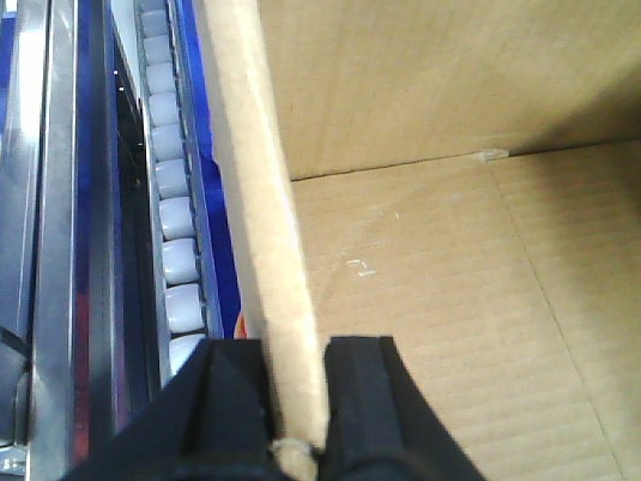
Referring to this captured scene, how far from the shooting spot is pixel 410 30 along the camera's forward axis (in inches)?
9.65

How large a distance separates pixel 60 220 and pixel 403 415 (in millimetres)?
348

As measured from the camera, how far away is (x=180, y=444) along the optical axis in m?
0.080

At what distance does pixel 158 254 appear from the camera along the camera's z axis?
16.38 inches

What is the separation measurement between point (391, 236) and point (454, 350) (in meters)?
0.068

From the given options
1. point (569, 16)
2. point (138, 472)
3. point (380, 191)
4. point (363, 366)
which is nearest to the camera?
point (138, 472)

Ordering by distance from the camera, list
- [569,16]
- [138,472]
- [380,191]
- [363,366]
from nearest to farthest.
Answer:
[138,472]
[363,366]
[569,16]
[380,191]

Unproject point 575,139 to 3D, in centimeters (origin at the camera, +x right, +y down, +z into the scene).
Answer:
(15.0, -6.0, 35.8)

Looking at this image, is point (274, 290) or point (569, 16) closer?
point (274, 290)

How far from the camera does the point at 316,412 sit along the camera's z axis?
9.5 centimetres

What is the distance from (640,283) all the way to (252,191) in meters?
0.293

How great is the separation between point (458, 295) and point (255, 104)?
0.752 ft

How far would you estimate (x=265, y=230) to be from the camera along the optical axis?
107mm

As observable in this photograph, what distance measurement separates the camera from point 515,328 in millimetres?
316

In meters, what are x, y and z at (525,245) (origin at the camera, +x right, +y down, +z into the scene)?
(0.113, 0.002, 0.336)

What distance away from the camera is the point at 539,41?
0.892ft

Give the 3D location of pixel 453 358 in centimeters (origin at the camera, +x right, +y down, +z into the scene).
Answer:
(6.6, 5.9, 30.6)

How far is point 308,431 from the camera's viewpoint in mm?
93

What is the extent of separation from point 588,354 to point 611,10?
0.167 m

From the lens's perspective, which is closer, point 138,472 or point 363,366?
point 138,472

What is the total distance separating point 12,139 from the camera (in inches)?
16.38

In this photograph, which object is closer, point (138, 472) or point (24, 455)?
point (138, 472)

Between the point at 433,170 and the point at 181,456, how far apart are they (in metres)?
0.290
